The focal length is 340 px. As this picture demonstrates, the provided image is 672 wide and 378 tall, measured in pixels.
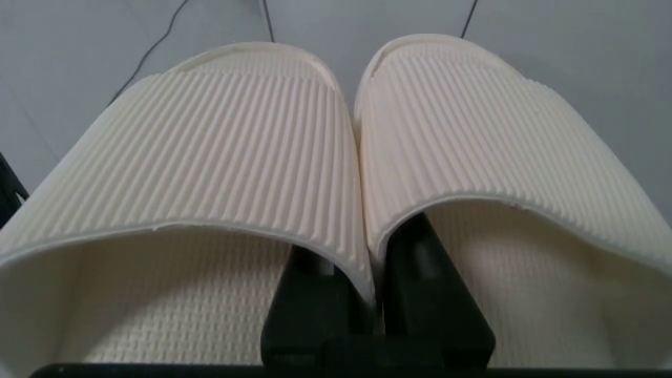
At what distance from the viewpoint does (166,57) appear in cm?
96.7

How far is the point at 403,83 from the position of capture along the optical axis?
0.435ft

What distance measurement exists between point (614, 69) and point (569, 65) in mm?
24

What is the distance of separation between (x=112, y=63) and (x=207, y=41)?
28.6 centimetres

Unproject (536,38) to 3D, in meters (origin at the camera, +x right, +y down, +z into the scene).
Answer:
(0.134, -0.097, 0.221)

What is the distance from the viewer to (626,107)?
205 mm

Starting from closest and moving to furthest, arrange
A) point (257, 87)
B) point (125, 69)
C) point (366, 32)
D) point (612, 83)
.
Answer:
point (257, 87)
point (612, 83)
point (366, 32)
point (125, 69)

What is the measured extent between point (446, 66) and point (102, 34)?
1.235 metres

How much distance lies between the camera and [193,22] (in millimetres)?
1003

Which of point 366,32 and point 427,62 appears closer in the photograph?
point 427,62

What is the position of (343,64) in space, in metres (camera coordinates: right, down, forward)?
(0.014, -0.152, 0.425)

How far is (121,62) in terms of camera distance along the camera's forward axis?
98.0 cm

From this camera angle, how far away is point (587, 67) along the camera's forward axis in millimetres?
207

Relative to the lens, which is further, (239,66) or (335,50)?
(335,50)

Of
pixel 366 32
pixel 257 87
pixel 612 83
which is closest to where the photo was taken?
pixel 257 87

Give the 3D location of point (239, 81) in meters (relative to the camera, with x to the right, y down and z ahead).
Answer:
(-0.036, -0.040, 0.130)

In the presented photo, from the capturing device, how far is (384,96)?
13.2 centimetres

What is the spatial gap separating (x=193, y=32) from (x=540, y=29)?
3.306 feet

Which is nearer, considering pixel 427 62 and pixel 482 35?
pixel 427 62

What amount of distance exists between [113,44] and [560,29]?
1177 millimetres

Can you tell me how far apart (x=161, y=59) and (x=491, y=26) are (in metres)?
0.978

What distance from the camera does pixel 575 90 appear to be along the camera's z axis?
0.221 metres

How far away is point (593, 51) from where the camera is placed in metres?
0.200
